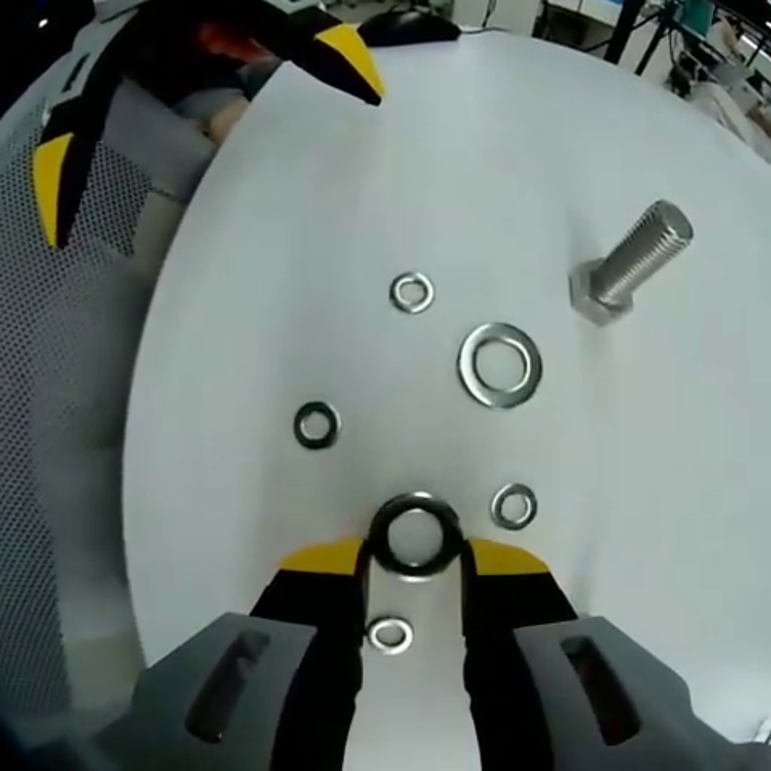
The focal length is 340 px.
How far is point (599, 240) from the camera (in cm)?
14.9
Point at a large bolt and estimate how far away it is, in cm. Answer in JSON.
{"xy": [604, 285], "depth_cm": 12.3}
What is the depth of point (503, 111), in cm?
17.3
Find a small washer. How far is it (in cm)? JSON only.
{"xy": [412, 305], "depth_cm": 14.2}
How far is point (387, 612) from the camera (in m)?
0.118
